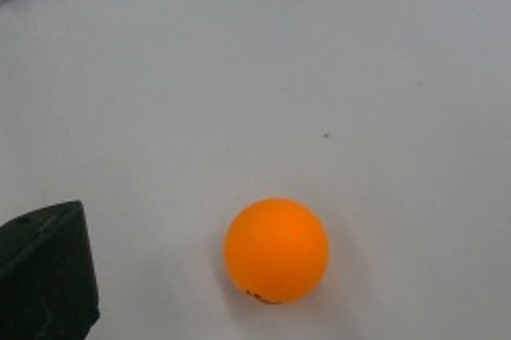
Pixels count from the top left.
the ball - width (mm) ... 39
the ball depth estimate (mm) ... 157
